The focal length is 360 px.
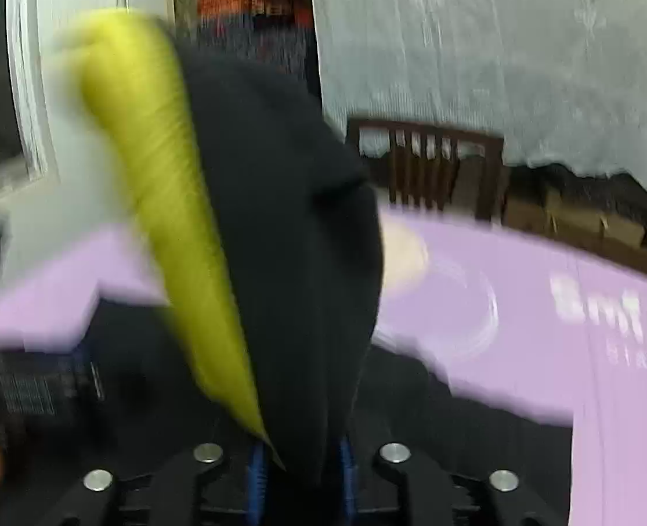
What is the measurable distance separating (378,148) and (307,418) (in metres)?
0.957

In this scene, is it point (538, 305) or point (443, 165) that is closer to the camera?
point (538, 305)

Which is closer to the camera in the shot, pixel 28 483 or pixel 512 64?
pixel 28 483

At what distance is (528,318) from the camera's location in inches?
12.30

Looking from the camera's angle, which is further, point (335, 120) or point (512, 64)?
point (335, 120)

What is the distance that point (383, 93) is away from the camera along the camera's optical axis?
2.875 ft

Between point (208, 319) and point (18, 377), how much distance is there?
0.156 m

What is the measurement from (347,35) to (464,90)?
1.115 feet

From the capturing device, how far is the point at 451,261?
0.391 meters

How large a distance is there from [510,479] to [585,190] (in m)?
1.026

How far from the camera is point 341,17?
0.807m

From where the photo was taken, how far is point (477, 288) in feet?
1.151

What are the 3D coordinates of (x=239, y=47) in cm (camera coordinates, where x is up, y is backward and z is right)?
(83.1, -116.1, -30.0)

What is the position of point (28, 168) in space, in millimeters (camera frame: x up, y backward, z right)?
(363, -900, -1010)

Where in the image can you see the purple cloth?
(622, 381)

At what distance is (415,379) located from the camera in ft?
0.578

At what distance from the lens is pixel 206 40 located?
3.921ft

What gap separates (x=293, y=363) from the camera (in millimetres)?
69
